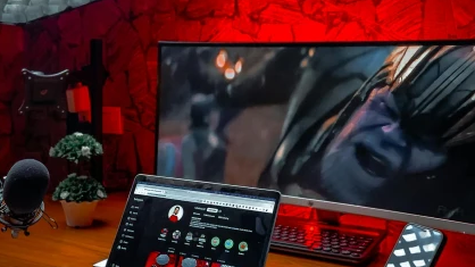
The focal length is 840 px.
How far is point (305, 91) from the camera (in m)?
1.517
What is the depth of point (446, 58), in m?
1.355
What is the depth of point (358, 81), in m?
1.454
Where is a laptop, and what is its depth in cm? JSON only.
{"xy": [169, 266], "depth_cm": 130.9}
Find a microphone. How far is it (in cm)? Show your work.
Pixel: (22, 198)
Opposite edges: (11, 235), (35, 159)
Span in the image = sqrt((35 - 11)^2 + (235 - 159)^2) = 80 px
Physical span ≈ 13.0 cm
Distance = focal length * physical span / span in the image = 840 * 13.0 / 80 = 136.5 cm
